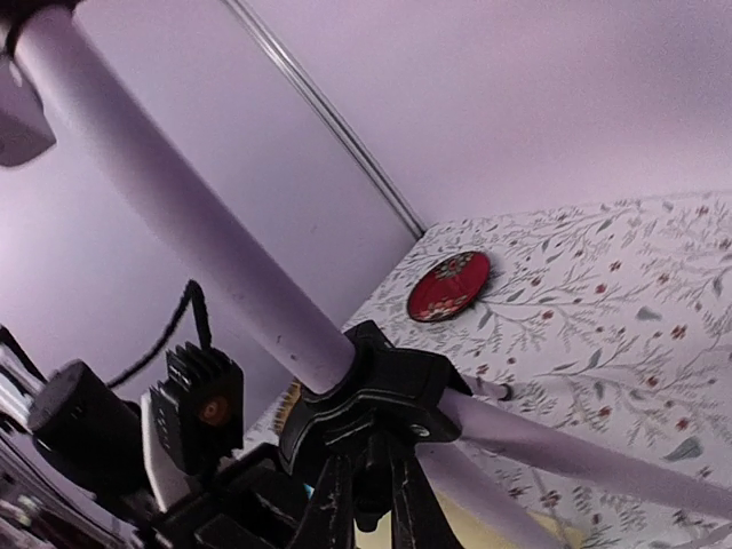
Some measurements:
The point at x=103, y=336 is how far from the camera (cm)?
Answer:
about 62.0 centimeters
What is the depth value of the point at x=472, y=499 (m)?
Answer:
about 0.136 meters
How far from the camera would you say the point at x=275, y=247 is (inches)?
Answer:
about 31.1 inches
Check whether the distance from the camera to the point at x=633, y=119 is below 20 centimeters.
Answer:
no
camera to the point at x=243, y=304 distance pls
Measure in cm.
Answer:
about 9.3 centimeters
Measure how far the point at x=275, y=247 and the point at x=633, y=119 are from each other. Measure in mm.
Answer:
about 678 millimeters
